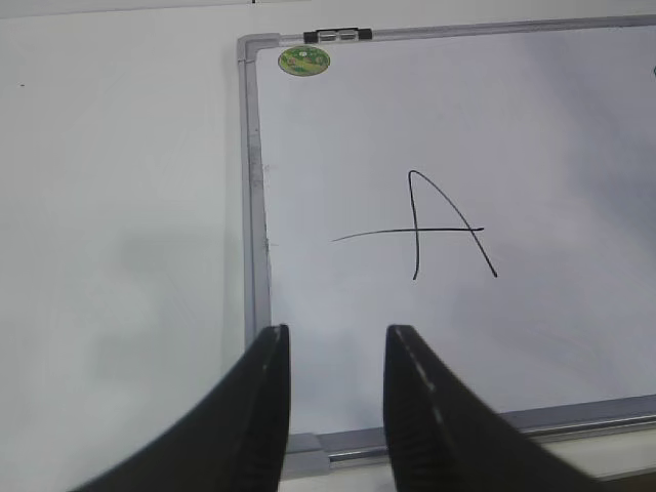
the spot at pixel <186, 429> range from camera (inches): 3.0
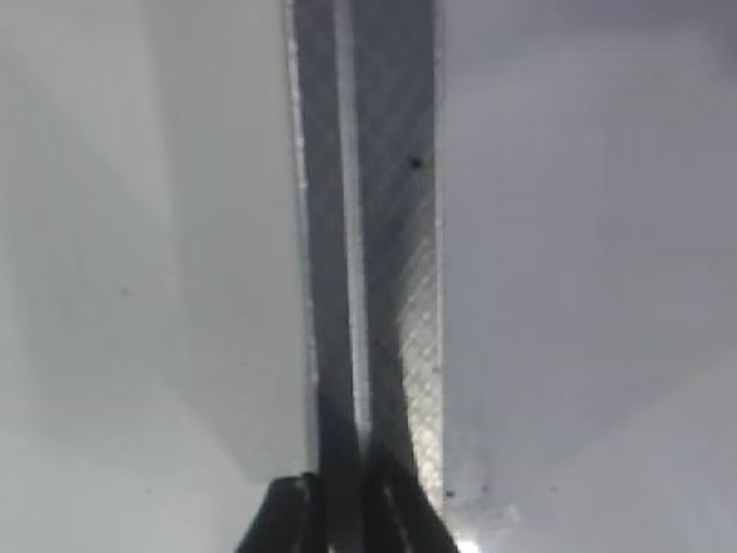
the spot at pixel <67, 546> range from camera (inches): 5.3
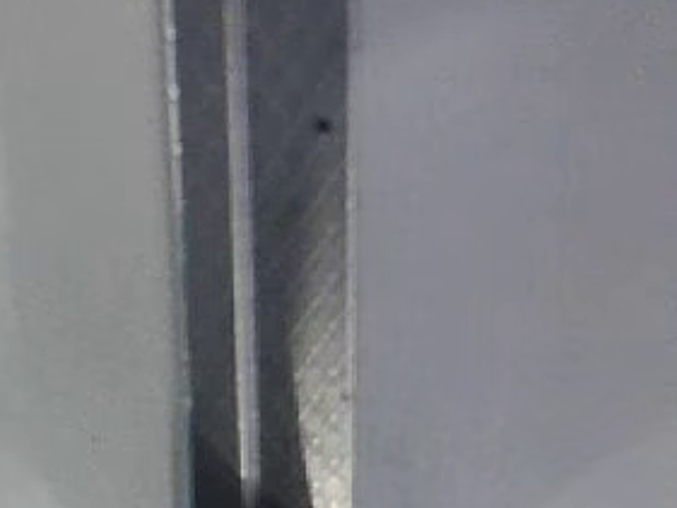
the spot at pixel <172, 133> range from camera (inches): 4.6
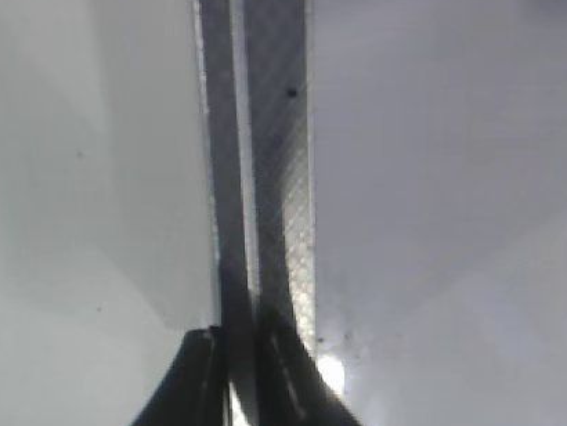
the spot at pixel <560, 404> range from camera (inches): 6.1
